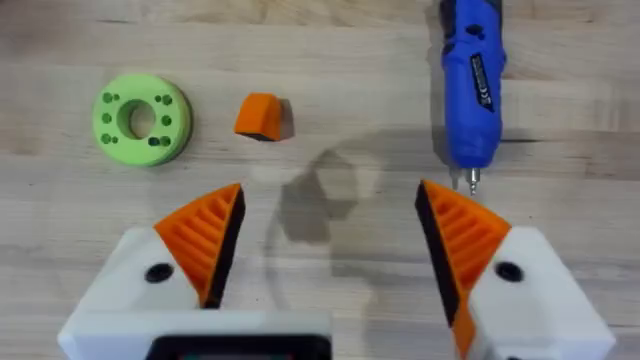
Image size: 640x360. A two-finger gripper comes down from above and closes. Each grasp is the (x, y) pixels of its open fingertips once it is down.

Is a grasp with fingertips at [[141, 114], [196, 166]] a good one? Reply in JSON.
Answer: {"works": true}

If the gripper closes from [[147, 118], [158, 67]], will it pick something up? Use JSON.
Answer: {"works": true}

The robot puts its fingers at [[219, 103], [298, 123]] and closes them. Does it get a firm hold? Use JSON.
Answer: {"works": true}

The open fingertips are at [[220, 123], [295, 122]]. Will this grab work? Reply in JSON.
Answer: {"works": true}

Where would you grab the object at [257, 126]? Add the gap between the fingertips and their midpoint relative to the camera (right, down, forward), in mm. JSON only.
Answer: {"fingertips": [[232, 113], [284, 115]], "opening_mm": 43, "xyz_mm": [-54, -49, 300]}

